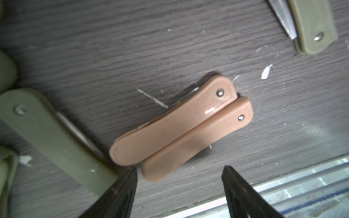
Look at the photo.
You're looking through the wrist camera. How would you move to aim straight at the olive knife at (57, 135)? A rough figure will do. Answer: Left 0.08 m, up 0.04 m
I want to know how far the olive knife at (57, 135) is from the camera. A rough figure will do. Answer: 0.08 m
